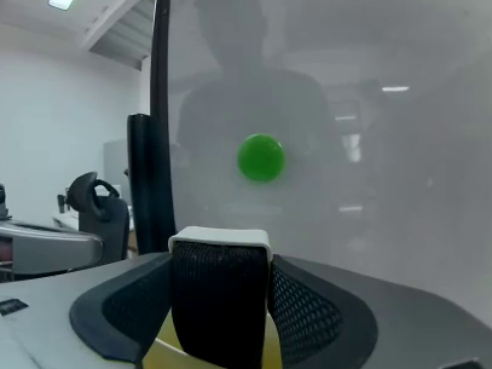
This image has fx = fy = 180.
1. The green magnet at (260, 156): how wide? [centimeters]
Somewhere near 3.1 cm.
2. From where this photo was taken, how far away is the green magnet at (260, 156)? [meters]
Maybe 0.115 m.
